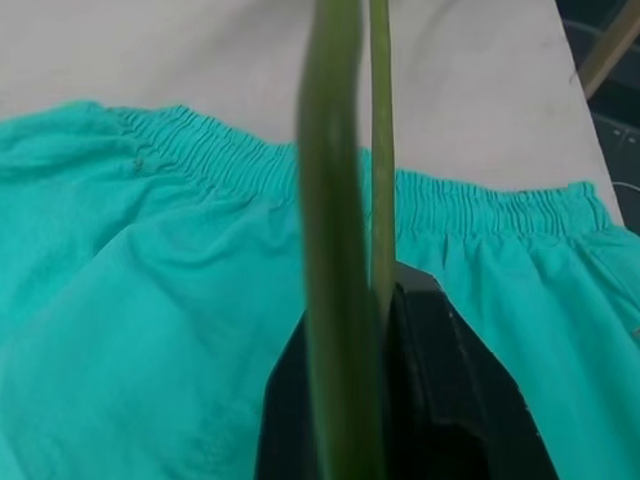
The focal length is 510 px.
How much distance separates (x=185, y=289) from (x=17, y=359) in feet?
0.177

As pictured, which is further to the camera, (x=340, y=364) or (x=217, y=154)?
(x=217, y=154)

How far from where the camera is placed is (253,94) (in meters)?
0.258

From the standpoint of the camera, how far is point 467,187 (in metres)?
0.215

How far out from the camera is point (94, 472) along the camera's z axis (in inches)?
5.80

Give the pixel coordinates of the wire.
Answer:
(341, 263)

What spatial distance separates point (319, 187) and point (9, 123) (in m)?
0.157

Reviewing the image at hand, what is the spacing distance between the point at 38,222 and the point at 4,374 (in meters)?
0.059

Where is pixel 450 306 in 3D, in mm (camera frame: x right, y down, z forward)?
(20, 10, 79)

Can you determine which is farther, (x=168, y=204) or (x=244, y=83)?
(x=244, y=83)

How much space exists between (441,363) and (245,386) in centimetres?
11.1

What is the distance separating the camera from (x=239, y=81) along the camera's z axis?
0.261 m

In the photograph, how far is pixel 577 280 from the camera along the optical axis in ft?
0.633

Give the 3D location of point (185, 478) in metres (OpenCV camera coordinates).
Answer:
(-0.042, 0.073, 0.153)

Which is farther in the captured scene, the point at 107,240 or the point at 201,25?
the point at 201,25

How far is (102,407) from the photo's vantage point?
0.153m

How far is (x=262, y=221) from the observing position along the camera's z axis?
0.187 meters

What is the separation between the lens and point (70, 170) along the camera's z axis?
0.192 metres
